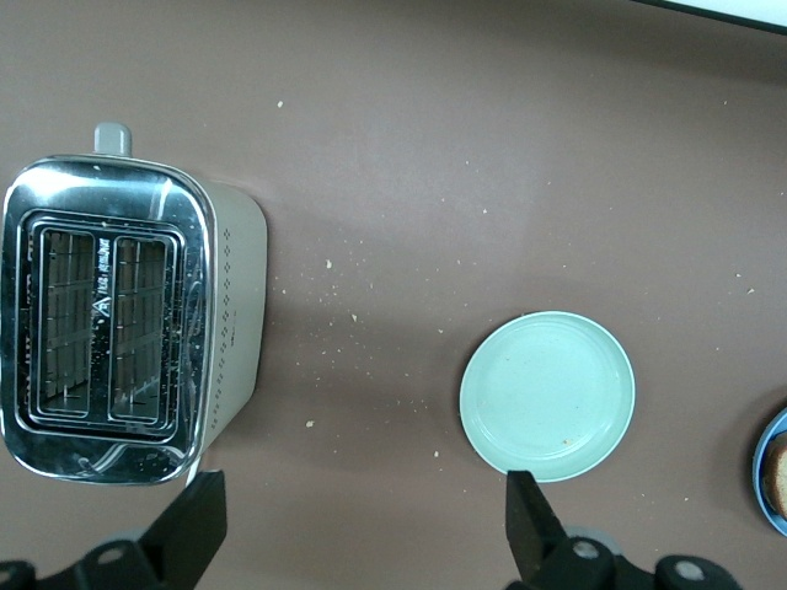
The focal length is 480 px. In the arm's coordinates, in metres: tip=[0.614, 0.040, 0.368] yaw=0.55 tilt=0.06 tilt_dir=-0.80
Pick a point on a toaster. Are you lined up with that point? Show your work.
Toaster: at (132, 273)
Where the gripper would land: (383, 306)
Offset right in the image ≈ -0.188 m
Offset up in the image ≈ 0.057 m
Image right, in the arm's axes = (cos(yaw), sin(yaw)) = (cos(0.55), sin(0.55)) = (0.853, 0.523)
Image up, in the arm's axes = (-sin(yaw), cos(yaw)) = (-0.523, 0.853)
Move = offset right × image right + offset up × image up = -0.188 × (0.853, 0.523) + 0.057 × (-0.523, 0.853) = (-0.190, -0.050) m
Goal = tip + move = (0.614, 0.040) + (-0.190, -0.050) = (0.424, -0.010) m
Length of the move = √((-0.190)² + (-0.050)²) = 0.196 m
Lined up (within 0.02 m)? 0.196 ≥ 0.02, so no
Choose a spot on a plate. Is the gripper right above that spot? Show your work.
Plate: at (547, 384)
Where the gripper would land: (383, 306)
Offset right in the image ≈ 0.186 m
Offset up in the image ≈ -0.094 m
Image right, in the arm's axes = (cos(yaw), sin(yaw)) = (cos(0.55), sin(0.55)) = (0.853, 0.523)
Image up, in the arm's axes = (-sin(yaw), cos(yaw)) = (-0.523, 0.853)
Move = offset right × image right + offset up × image up = 0.186 × (0.853, 0.523) + (-0.094) × (-0.523, 0.853) = (0.208, 0.017) m
Goal = tip + move = (0.614, 0.040) + (0.208, 0.017) = (0.822, 0.057) m
Length of the move = √(0.208² + 0.017²) = 0.209 m
Lined up (within 0.02 m)? 0.209 ≥ 0.02, so no
